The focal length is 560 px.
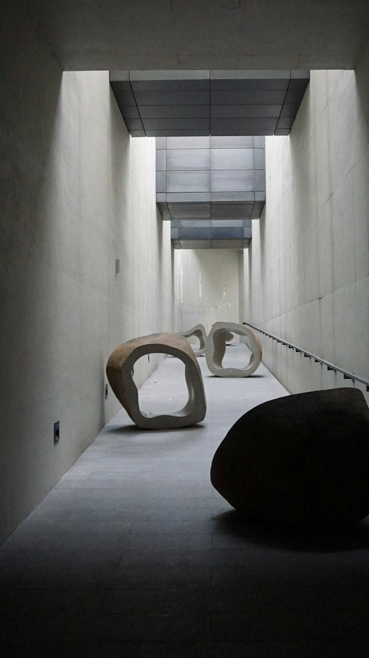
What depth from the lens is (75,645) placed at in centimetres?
232

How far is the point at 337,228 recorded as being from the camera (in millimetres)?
5552

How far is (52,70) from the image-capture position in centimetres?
439

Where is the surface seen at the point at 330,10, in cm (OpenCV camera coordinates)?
(103, -225, 383)

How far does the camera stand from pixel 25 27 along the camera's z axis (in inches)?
143

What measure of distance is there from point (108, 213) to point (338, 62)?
11.7 ft

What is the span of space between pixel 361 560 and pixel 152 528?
1.30m

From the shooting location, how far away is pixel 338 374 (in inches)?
223

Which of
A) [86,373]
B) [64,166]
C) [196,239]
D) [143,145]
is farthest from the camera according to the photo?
[196,239]

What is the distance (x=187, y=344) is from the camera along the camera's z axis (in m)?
7.11

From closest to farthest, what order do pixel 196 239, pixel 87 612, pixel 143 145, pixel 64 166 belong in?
pixel 87 612, pixel 64 166, pixel 143 145, pixel 196 239

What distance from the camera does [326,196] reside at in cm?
614

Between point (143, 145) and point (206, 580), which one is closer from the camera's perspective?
point (206, 580)

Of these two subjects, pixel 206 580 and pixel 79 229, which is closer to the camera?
pixel 206 580

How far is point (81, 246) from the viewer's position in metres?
5.56

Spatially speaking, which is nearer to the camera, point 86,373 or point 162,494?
point 162,494

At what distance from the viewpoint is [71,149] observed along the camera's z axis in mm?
5100

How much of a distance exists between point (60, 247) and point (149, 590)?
2874mm

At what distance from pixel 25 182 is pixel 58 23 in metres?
1.27

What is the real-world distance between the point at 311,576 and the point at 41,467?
2.18 metres

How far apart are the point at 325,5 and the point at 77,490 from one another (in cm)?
400

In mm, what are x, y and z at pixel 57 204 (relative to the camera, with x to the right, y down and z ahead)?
(-1035, -1018, 4599)

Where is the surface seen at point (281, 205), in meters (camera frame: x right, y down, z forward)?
(1.80, -2.29, 10.23)
